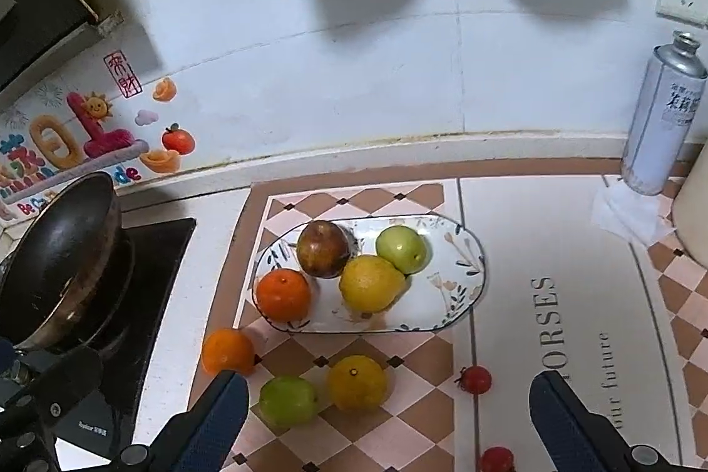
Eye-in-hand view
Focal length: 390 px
Q1. If you number the objects in this photo along a horizontal line so that the green apple @ [398, 242] gets a smaller number than the reddish apple @ [176, 138], do you start counting from the left or right?
A1. right

Q2. The reddish apple @ [176, 138] would end up on which side, left or right, if the picture were turned through 180°?
A2. right

Q3. Discarding the one that sits lower in the picture, which of the lemon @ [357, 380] or the reddish apple @ [176, 138] is kept?
A3. the reddish apple

